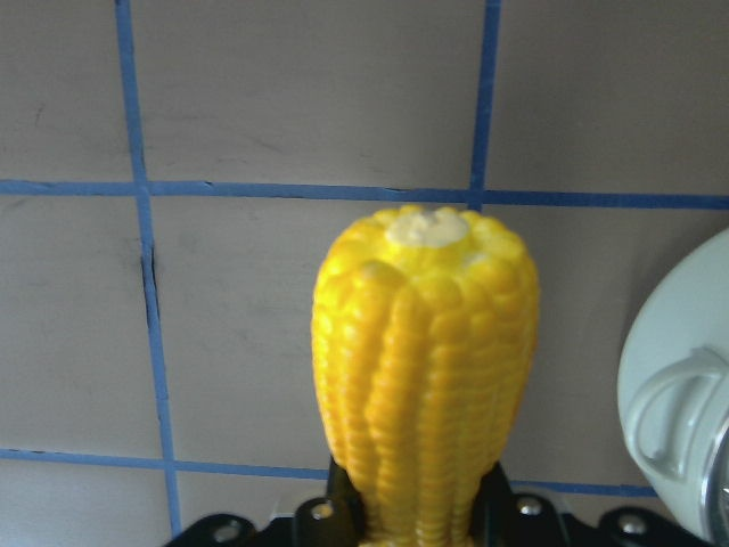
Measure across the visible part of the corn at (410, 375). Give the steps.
Physical size: about 4.8 cm
Opposite edges: (313, 371), (526, 381)
Apparent size = sqrt((526 - 313)^2 + (381 - 371)^2) = 213 px
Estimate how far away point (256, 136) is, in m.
0.364
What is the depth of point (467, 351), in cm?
10.0
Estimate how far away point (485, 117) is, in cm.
35.0
